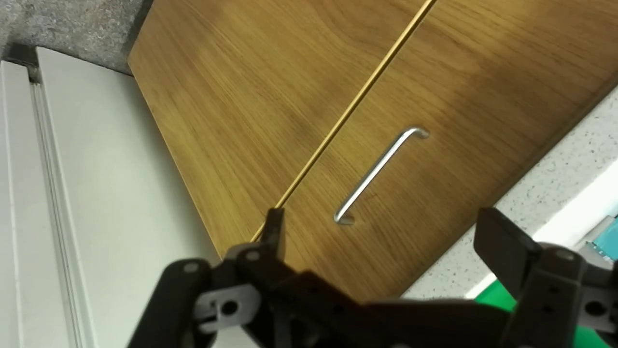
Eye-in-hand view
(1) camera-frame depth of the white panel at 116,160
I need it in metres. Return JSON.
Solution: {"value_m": 0.589}
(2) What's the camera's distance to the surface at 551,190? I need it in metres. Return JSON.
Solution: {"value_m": 0.214}
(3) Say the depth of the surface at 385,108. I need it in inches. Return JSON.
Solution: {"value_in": 12.7}
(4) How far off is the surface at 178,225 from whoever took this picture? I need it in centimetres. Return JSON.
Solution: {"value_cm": 55.2}
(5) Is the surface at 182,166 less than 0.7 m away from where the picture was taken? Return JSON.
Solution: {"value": true}
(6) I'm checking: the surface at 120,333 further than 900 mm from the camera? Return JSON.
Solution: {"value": false}
